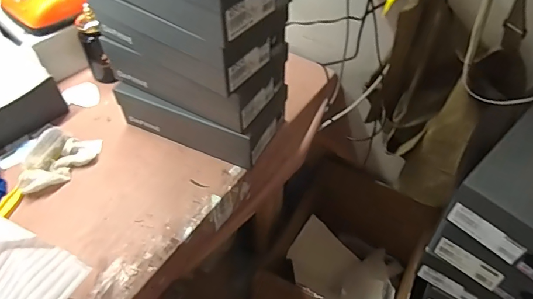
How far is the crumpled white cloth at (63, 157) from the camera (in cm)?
79.4
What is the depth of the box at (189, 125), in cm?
84.2
